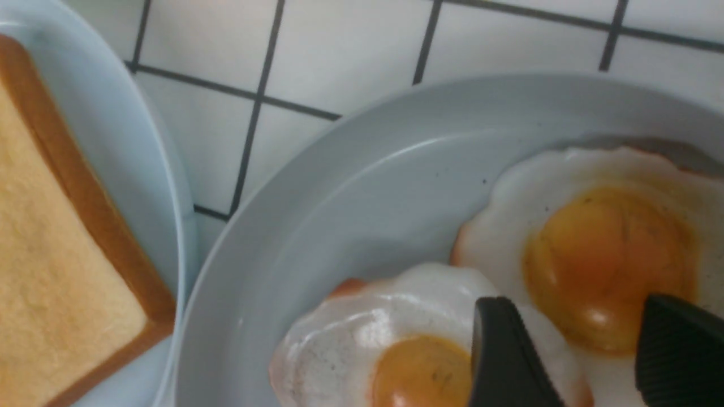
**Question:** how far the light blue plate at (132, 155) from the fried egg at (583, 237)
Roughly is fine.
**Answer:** About 14 cm, straight-line.

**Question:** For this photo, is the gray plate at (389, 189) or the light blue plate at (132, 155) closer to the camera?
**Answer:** The gray plate is closer to the camera.

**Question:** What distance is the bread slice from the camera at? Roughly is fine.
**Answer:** Its depth is about 15 cm.

